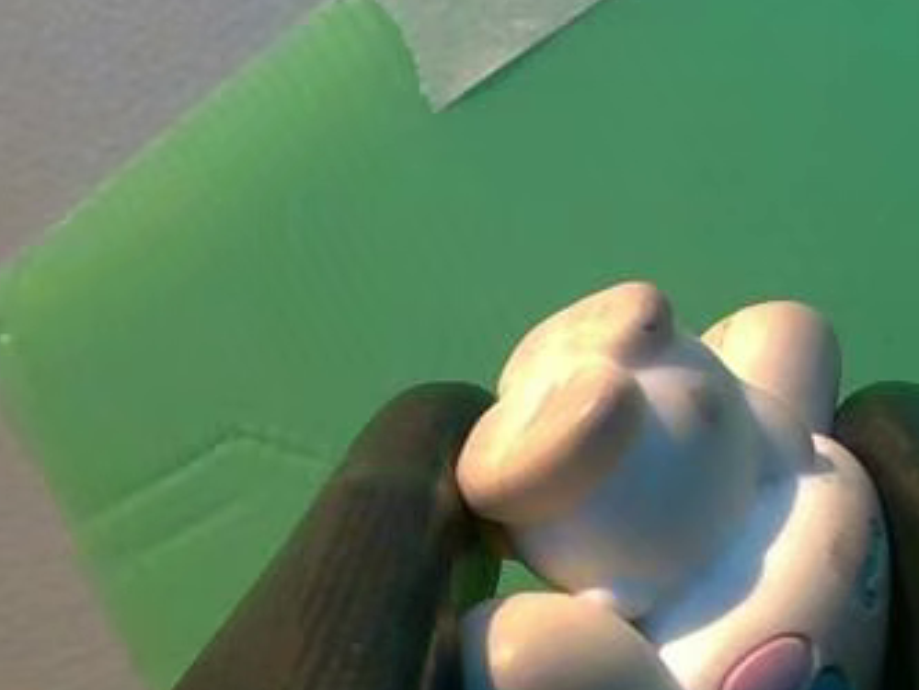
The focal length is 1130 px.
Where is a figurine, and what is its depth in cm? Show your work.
Position in the image: (674, 583)
Endpoints: (534, 572), (889, 562)
Apparent size = sqrt((889 - 534)^2 + (572 - 562)^2) = 355 px
Real size: about 2.5 cm
Depth = focal length * real size / apparent size = 1130 * 2.5 / 355 = 8.0 cm
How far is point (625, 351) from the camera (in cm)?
7.8
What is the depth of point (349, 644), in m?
0.065
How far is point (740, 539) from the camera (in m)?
0.078
